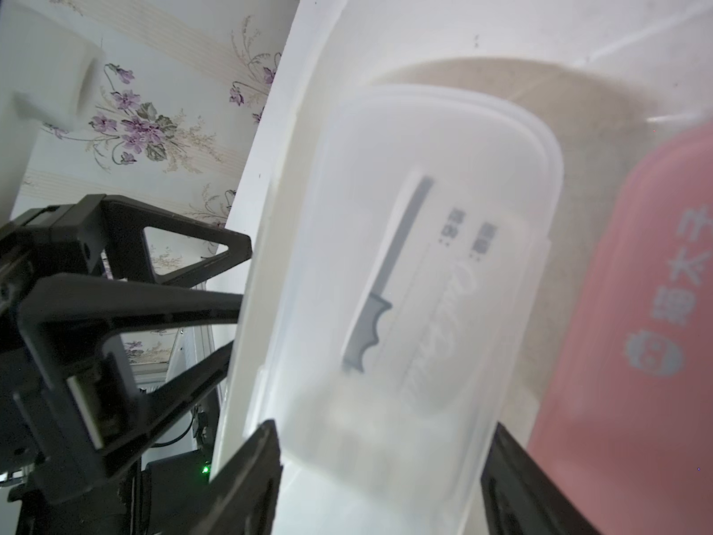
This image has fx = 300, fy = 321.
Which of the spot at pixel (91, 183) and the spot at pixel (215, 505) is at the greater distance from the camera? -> the spot at pixel (91, 183)
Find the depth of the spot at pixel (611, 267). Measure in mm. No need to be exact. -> 90 millimetres
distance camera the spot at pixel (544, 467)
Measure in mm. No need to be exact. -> 99 millimetres
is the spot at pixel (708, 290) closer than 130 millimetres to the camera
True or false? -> true
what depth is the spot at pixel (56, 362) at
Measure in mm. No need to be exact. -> 90 millimetres
